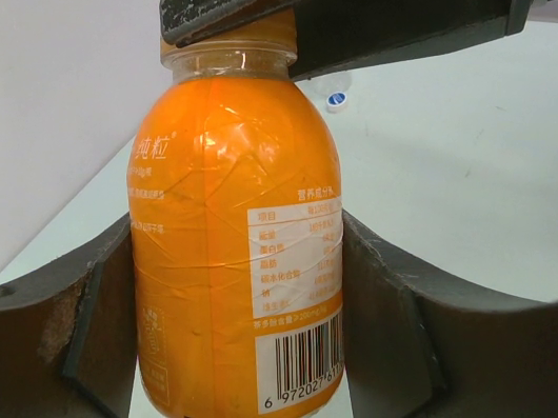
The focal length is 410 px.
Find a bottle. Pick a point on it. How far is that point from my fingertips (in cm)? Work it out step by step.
Where the fingertips would meet: pixel (242, 217), depth ~ 14.9 cm
Bottle: pixel (234, 173), depth ~ 9.6 cm
Forward = object depth - fingertip depth = 9.6 - 14.9 = -5.3 cm
Right of the fingertips ~ -0.1 cm
Down from the fingertips ~ -1.7 cm
Distance = sqrt(forward**2 + right**2 + down**2) = sqrt((-5.3)**2 + (-0.1)**2 + (-1.7)**2) = 5.6 cm
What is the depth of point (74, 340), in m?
0.078
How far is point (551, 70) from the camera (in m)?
0.494
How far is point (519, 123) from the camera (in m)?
0.465
